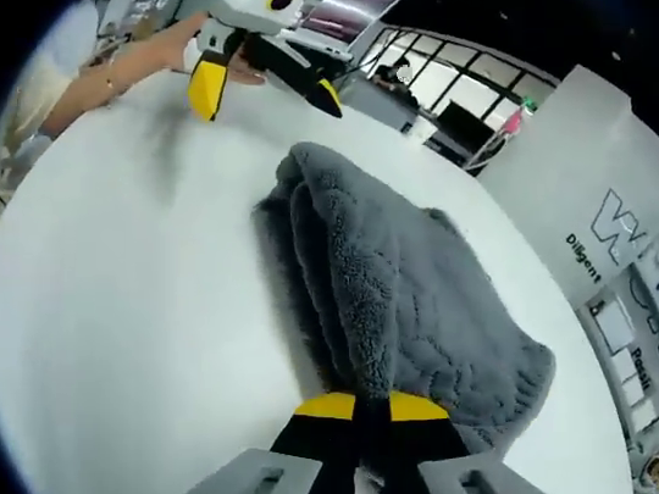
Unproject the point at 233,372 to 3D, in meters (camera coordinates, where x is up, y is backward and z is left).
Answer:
(-0.058, -0.107, 0.047)

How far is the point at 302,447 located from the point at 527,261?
714 mm

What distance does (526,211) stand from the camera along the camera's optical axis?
1994 mm

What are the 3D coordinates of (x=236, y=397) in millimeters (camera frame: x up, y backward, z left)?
(-67, -99, 45)

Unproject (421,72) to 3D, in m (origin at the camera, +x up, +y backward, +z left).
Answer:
(3.486, -3.987, -1.630)

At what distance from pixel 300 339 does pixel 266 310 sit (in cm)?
2.5

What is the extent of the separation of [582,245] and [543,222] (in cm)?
47.2

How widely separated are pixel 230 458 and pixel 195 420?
22 millimetres

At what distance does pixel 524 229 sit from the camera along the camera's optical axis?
2.02 meters

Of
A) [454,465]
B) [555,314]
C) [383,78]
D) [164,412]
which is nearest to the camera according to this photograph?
[454,465]

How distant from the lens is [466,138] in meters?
2.86

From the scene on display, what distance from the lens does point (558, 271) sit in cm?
170.2

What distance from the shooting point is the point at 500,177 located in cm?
218.9

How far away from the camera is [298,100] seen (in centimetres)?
48.2

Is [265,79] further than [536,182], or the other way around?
[536,182]

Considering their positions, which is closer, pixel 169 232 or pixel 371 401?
pixel 371 401

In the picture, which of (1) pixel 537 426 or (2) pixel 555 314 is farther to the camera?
(2) pixel 555 314

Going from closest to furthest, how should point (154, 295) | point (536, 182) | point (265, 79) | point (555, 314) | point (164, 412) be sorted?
1. point (164, 412)
2. point (154, 295)
3. point (265, 79)
4. point (555, 314)
5. point (536, 182)

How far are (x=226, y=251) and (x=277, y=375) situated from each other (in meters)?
0.08

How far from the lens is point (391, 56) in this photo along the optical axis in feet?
15.00

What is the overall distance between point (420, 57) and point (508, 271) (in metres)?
5.54

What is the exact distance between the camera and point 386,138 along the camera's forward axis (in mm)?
578

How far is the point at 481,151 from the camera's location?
88.05 inches
